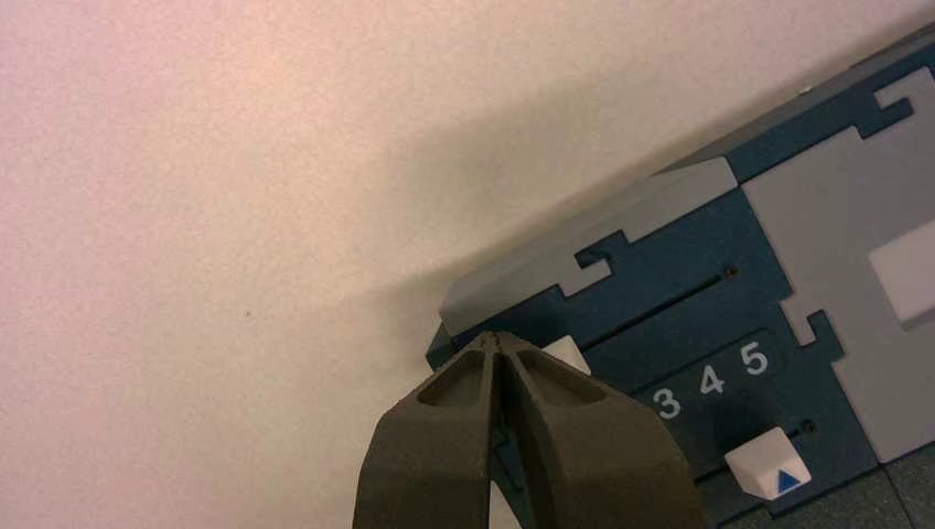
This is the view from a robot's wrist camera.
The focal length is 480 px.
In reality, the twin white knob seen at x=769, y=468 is 1.9 centimeters wide.
